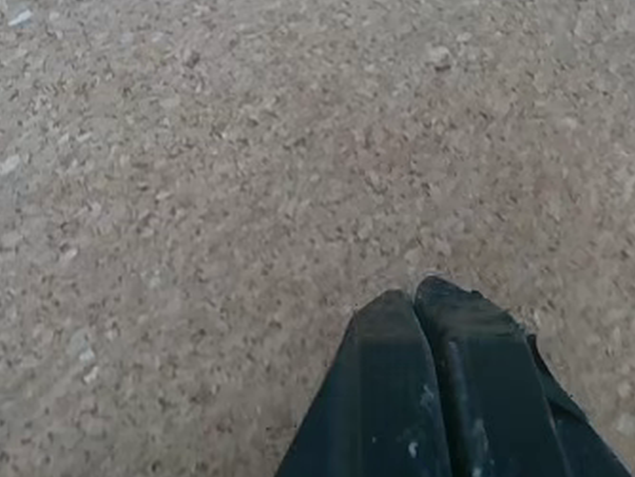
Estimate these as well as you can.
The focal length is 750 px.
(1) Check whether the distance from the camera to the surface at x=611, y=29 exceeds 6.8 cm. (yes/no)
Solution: Yes
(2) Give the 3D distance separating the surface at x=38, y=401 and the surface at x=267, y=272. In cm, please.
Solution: Around 3.5 cm, point to point.
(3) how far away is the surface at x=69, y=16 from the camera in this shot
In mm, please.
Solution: It's 142 mm away.
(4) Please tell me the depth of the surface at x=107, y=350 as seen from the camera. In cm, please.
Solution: The depth is 10.3 cm.
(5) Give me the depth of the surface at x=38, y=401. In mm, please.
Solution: Maybe 99 mm.
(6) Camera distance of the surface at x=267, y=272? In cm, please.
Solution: About 11.0 cm.
